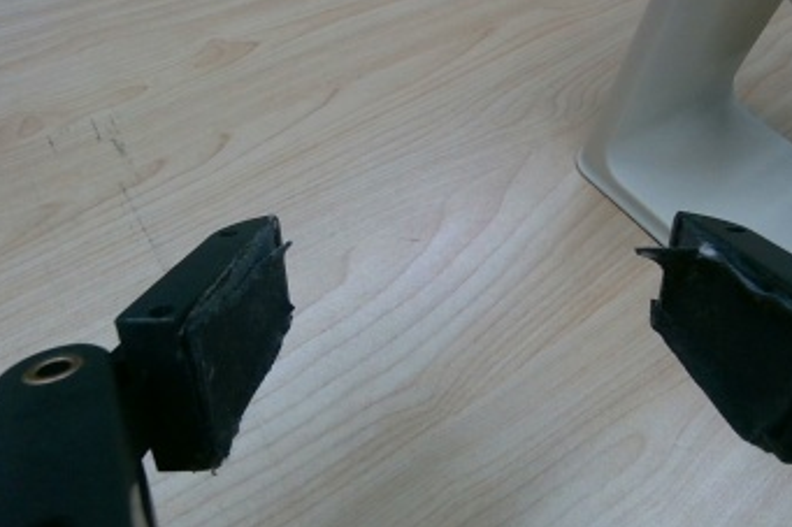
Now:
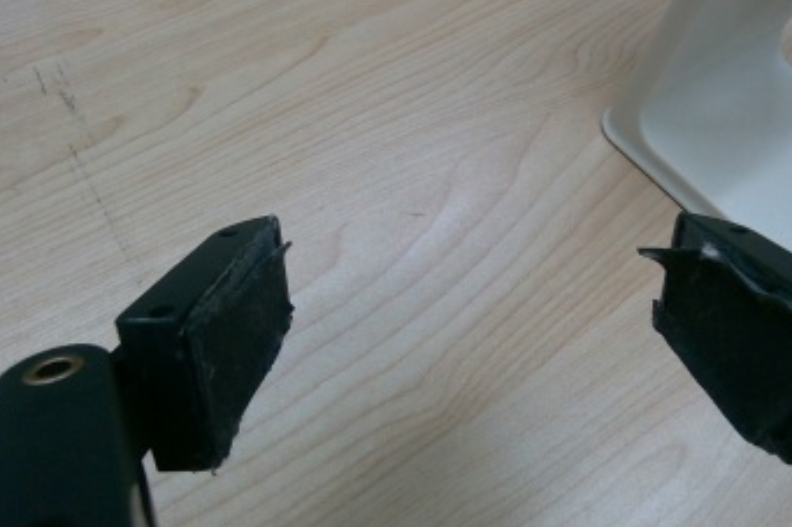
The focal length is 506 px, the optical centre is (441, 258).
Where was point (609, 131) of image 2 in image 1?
[583, 166]
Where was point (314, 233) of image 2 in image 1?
[326, 256]
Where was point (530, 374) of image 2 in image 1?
[510, 375]
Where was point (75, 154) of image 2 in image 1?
[124, 190]
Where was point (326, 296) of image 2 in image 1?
[335, 308]
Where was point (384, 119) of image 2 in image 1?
[386, 158]
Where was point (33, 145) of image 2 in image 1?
[90, 183]
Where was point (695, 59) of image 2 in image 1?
[651, 105]
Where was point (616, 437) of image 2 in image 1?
[584, 428]
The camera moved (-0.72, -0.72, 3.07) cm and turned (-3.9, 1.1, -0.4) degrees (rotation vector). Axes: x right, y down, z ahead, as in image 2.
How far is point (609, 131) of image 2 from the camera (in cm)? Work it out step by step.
Match in image 1: (583, 166)
Lens distortion: small
With the camera's turn undone = (583, 166) rotated by (3.9, -1.1, 0.4) degrees = (575, 131)
Disparity in x = 575 - 609 = -34 px
Pixels from centre = 575 - 441 = 134 px
Depth = (focal length * move right - pixels from centre * move ahead) / disparity = (506 * (-0.72) - 134 * 3.07) / (-34) = (-364.32 - 411.38) / (-34) = -775.7 / (-34) = 22.8 cm
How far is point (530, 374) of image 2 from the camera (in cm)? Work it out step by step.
Match in image 1: (510, 375)
Lens distortion: small
With the camera's turn undone = (510, 375) rotated by (3.9, -1.1, 0.4) degrees = (499, 339)
Disparity in y = 339 - 374 = -35 px
Pixels from centre = 339 - 258 = 81 px
Depth = (focal length * move down - pixels from centre * move ahead) / disparity = (506 * (-0.72) - 81 * 3.07) / (-35) = (-364.32 - 248.67) / (-35) = -612.99 / (-35) = 17.5 cm
